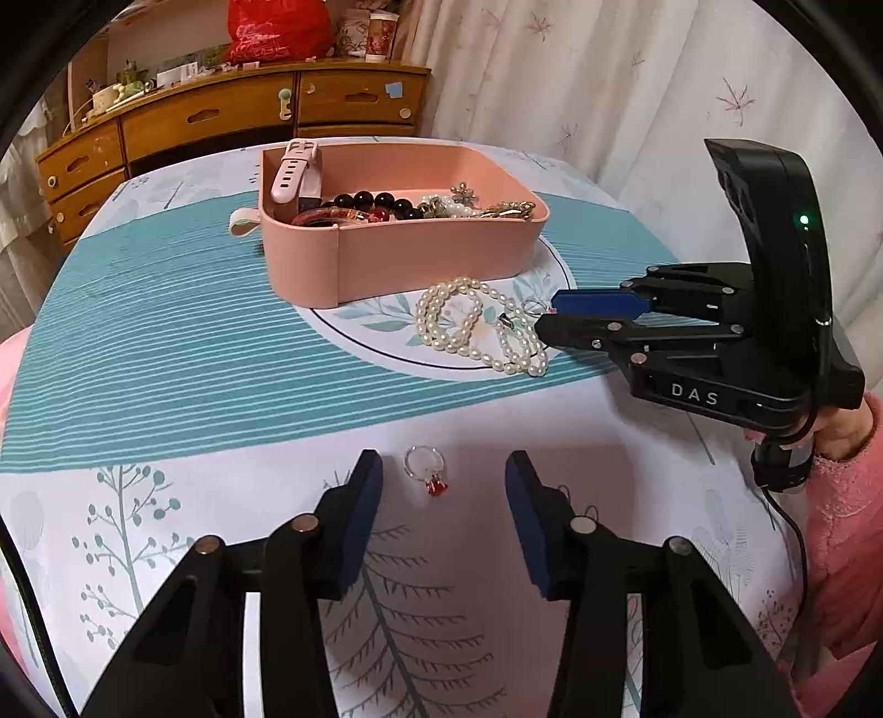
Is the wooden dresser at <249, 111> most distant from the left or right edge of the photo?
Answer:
Right
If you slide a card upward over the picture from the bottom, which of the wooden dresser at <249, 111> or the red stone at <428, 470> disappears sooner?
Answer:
The red stone
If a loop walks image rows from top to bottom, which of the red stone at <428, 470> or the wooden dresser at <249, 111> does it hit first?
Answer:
The wooden dresser
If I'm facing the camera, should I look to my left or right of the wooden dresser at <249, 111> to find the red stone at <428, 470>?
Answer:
Left
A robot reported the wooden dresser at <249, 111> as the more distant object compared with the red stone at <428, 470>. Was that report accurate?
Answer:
Yes
